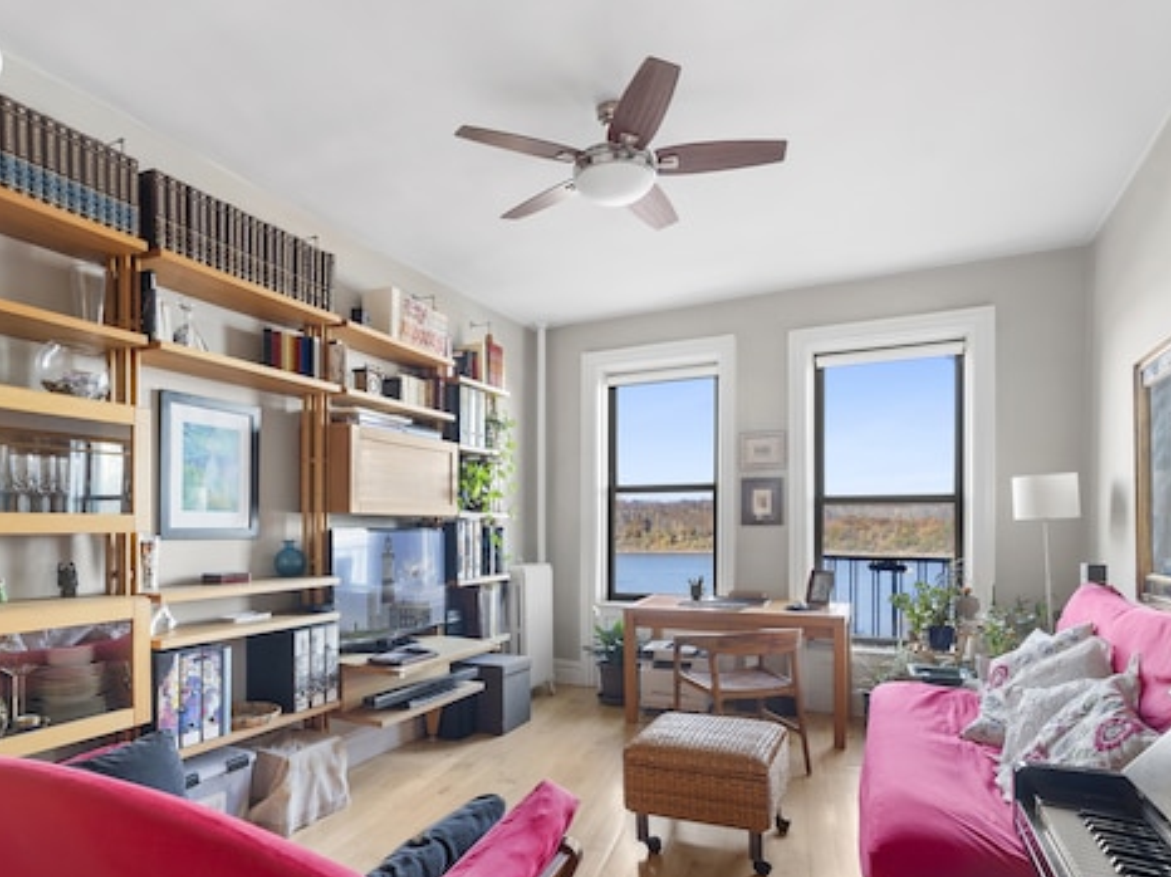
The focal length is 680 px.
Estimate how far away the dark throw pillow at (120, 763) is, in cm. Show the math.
Opposite edges: (68, 761), (186, 793)
True size: about 28.4 cm
Size in pixels = sqrt((186 - 68)^2 + (793 - 761)^2) = 122 px
Distance from the camera = focal length * true size / size in pixels = 680 * 28.4 / 122 = 158.3 cm
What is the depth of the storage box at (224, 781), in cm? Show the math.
Opposite edges: (229, 745), (229, 815)
True size: about 26.5 cm
Size in pixels = 815 - 745 = 70 px
Distance from the camera = focal length * true size / size in pixels = 680 * 26.5 / 70 = 257.4 cm
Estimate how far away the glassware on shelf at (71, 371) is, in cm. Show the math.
Opposite edges: (33, 363), (110, 377)
True size: about 25.4 cm
Size in pixels = sqrt((110 - 33)^2 + (377 - 363)^2) = 78 px
Distance from the camera = focal length * true size / size in pixels = 680 * 25.4 / 78 = 221.4 cm
